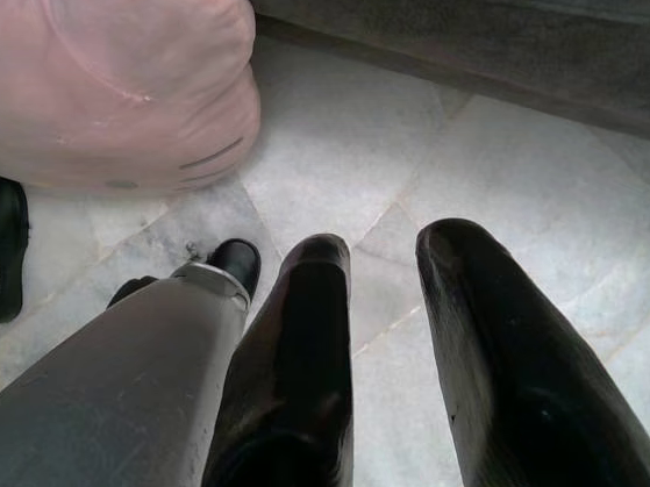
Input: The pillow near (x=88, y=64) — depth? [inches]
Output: 12.8 inches.
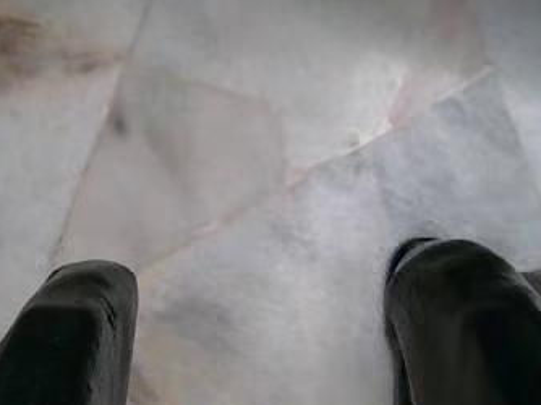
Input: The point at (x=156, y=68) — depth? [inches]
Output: 25.8 inches.
